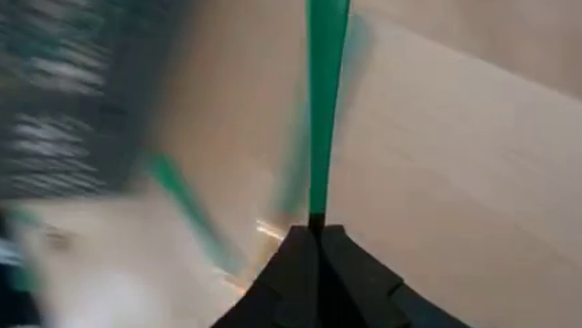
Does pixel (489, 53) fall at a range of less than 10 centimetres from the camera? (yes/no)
no

